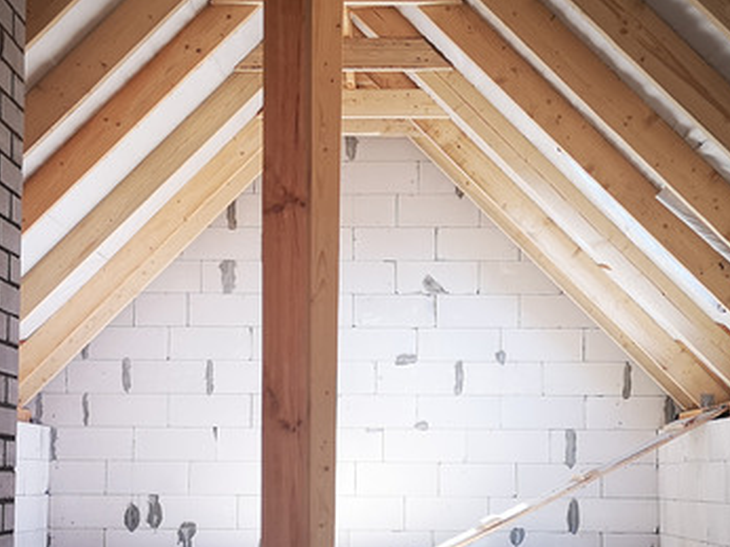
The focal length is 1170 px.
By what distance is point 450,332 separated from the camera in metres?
9.11

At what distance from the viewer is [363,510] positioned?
8891 mm

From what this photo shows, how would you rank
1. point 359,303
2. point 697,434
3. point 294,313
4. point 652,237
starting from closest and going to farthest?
point 294,313
point 652,237
point 697,434
point 359,303

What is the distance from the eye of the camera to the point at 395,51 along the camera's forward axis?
7.41m

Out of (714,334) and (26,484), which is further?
(26,484)

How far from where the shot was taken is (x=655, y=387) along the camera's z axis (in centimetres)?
898

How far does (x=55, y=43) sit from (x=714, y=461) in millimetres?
4674

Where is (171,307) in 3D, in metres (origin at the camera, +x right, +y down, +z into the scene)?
(-1.51, 0.27, 9.16)

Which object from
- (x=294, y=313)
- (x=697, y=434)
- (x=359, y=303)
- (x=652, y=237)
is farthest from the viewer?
(x=359, y=303)

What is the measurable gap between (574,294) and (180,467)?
3.30 metres

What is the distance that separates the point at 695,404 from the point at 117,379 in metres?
4.32

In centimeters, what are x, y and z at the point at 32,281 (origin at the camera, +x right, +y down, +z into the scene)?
(-185, 5, 655)

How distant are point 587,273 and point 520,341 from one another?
1.23 metres

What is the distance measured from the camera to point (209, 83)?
7.10 m

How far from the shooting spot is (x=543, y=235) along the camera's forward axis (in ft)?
26.6

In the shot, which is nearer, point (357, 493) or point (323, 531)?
point (323, 531)

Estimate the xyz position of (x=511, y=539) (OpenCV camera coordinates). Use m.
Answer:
(1.12, 2.03, 8.83)

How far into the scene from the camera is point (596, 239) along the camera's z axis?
7044 mm

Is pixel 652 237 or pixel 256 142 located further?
pixel 256 142

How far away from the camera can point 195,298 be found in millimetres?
9167

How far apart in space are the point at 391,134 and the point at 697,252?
364cm

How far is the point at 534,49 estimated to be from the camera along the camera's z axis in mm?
5390

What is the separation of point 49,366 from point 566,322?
3884mm
